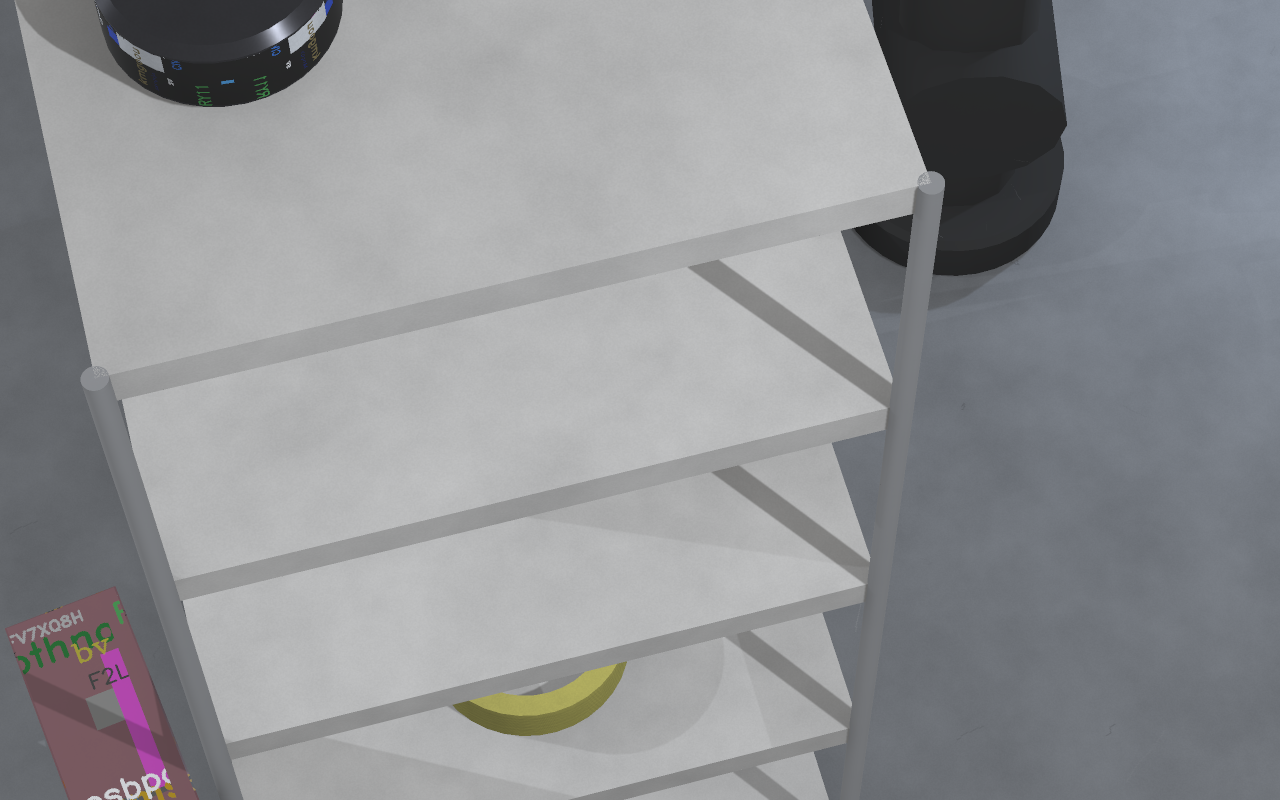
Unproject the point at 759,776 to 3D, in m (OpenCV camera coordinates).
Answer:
(0.062, 0.196, 1.646)

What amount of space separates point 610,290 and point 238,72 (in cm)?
21.9

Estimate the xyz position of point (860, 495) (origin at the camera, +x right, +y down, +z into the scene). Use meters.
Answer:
(0.122, 0.053, 1.745)

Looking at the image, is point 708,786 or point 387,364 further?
point 708,786

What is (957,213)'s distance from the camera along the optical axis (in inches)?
70.53

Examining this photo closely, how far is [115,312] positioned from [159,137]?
7.1cm

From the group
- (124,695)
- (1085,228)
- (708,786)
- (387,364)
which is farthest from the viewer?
(1085,228)

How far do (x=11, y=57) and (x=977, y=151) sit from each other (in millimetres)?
590

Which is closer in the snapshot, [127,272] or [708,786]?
[127,272]

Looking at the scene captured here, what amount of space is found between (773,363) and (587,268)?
0.575ft

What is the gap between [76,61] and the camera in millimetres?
1106

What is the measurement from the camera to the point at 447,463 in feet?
3.953

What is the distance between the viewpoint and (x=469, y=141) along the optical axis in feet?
3.570

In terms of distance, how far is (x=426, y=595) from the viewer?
135.1cm

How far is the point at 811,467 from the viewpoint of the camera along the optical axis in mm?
1380

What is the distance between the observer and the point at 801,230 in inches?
42.63

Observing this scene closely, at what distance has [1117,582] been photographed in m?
1.718

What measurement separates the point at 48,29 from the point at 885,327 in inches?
30.40

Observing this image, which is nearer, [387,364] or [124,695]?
[387,364]

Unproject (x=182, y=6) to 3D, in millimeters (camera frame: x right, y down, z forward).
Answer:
(-155, -134, 1074)

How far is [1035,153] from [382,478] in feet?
2.056

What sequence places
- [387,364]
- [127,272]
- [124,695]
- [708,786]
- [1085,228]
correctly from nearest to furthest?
1. [127,272]
2. [387,364]
3. [124,695]
4. [708,786]
5. [1085,228]

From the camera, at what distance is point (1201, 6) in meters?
1.902
